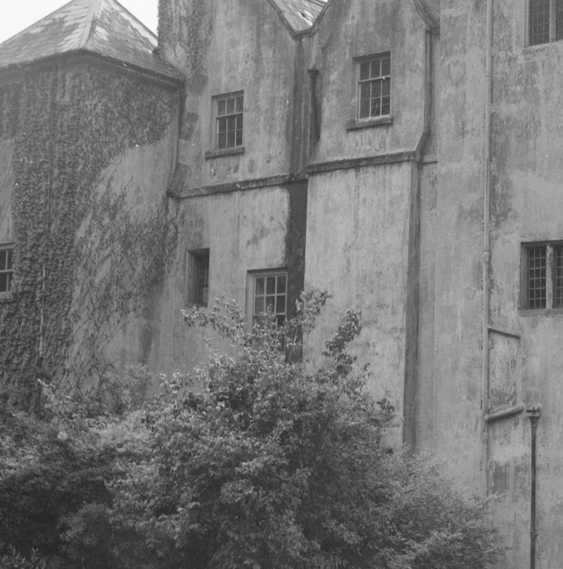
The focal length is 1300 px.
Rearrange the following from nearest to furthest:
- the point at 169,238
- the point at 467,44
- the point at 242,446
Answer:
1. the point at 242,446
2. the point at 467,44
3. the point at 169,238

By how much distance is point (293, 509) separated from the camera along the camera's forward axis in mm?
17759

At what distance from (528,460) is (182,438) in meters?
5.62

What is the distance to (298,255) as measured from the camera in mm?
24287

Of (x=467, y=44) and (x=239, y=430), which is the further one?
(x=467, y=44)

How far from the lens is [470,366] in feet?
68.7

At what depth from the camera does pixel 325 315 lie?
23327mm

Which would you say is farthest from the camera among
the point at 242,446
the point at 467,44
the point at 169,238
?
the point at 169,238

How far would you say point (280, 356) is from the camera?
18.8 metres

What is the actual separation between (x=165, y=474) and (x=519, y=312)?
6.24 m

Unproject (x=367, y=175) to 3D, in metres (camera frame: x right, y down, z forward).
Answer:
(1.54, -1.96, 23.17)

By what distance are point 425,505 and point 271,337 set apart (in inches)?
133

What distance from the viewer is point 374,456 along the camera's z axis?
18.8 meters

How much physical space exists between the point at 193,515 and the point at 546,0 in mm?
10079

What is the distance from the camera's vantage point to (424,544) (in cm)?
1834

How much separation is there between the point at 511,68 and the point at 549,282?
3.65m

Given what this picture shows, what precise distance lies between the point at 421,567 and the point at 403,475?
1.82 metres

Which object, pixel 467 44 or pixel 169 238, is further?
pixel 169 238

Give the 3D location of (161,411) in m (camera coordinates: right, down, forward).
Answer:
(-1.75, 1.86, 19.28)

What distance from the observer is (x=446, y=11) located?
2212cm

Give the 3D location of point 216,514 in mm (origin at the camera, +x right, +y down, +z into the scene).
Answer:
(-869, 3107, 17696)

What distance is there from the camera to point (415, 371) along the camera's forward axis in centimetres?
2219

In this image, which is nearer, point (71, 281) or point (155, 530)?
point (155, 530)
